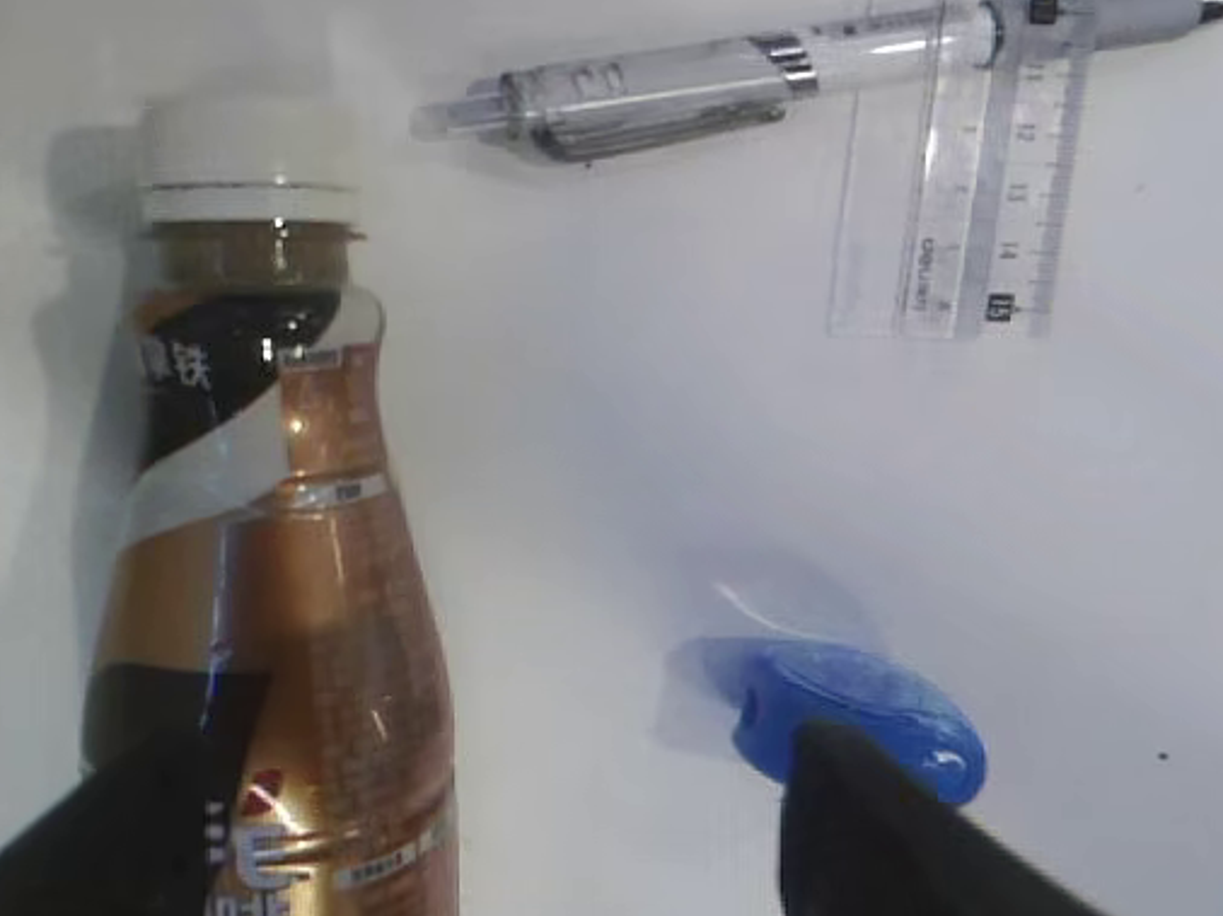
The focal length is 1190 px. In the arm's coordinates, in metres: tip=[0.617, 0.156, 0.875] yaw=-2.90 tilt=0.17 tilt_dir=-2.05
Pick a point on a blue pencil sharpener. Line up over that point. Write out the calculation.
Blue pencil sharpener: at (861, 702)
Where the gripper would land: (430, 534)
Error right in the picture ≈ 0.072 m
Error up in the picture ≈ -0.024 m
Picture right, in the arm's axes = (cos(yaw), sin(yaw)) = (cos(-2.90), sin(-2.90)) = (-0.971, -0.239)
Picture up, in the arm's axes = (-sin(yaw), cos(yaw)) = (0.239, -0.971)
Move = error right × picture right + error up × picture up = 0.072 × (-0.971, -0.239) + (-0.024) × (0.239, -0.971) = (-0.076, 0.006) m
Target = tip + move = (0.617, 0.156) + (-0.076, 0.006) = (0.541, 0.162) m
Distance to move = √((-0.076)² + 0.006²) = 0.076 m
Lined up before moving (within 0.02 m)? 0.076 ≥ 0.02, so no
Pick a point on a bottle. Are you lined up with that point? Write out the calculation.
Bottle: at (293, 605)
Where the gripper would land: (430, 534)
Error right in the picture ≈ -0.023 m
Error up in the picture ≈ 0.005 m (measured parallel to the ground, though from here the point appears below the landing spot)
Picture right, in the arm's axes = (cos(yaw), sin(yaw)) = (cos(-2.90), sin(-2.90)) = (-0.971, -0.239)
Picture up, in the arm's axes = (-sin(yaw), cos(yaw)) = (0.239, -0.971)
Move = error right × picture right + error up × picture up = -0.023 × (-0.971, -0.239) + 0.005 × (0.239, -0.971) = (0.024, 0.001) m
Target = tip + move = (0.617, 0.156) + (0.024, 0.001) = (0.641, 0.157) m
Distance to move = √(0.024² + 0.001²) = 0.024 m
Lined up (within 0.02 m)? 0.024 ≥ 0.02, so no
